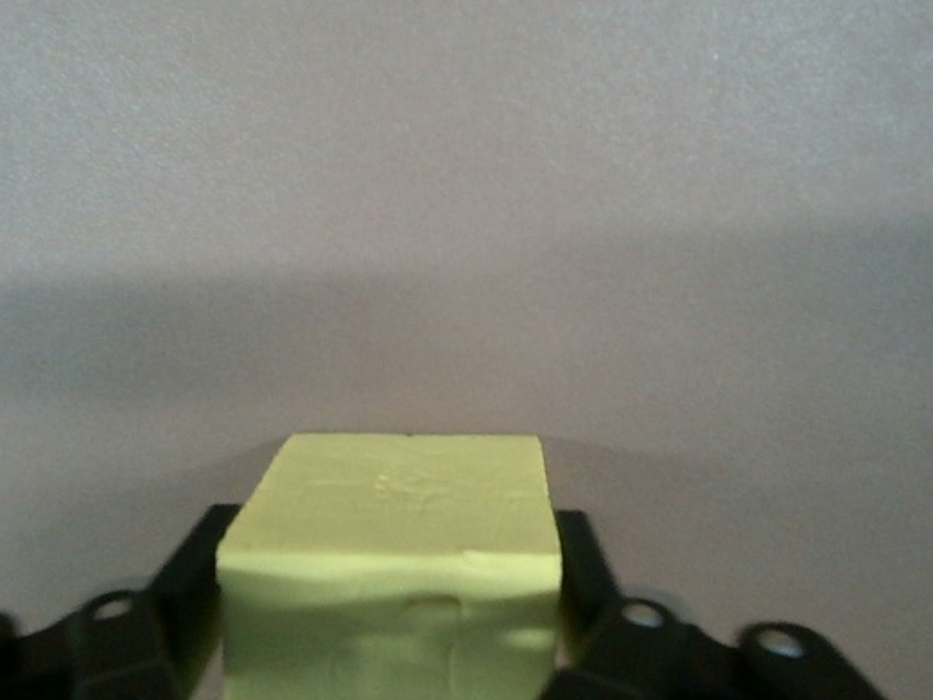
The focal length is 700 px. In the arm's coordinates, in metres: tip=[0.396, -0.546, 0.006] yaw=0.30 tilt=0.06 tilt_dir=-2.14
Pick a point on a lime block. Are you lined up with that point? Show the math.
Lime block: pixel (386, 560)
Spot straight below the gripper: (398, 559)
Offset right in the picture ≈ 0.003 m
Offset up in the picture ≈ 0.023 m
Picture right, in the arm's axes = (cos(yaw), sin(yaw)) = (cos(0.30), sin(0.30)) = (0.955, 0.296)
Picture up, in the arm's axes = (-sin(yaw), cos(yaw)) = (-0.296, 0.955)
Move = offset right × picture right + offset up × picture up = 0.003 × (0.955, 0.296) + 0.023 × (-0.296, 0.955) = (-0.004, 0.023) m
New position = tip + move = (0.396, -0.546) + (-0.004, 0.023) = (0.392, -0.523) m
Distance to move = √((-0.004)² + 0.023²) = 0.023 m
Lined up (within 0.02 m)? 0.023 ≥ 0.02, so no
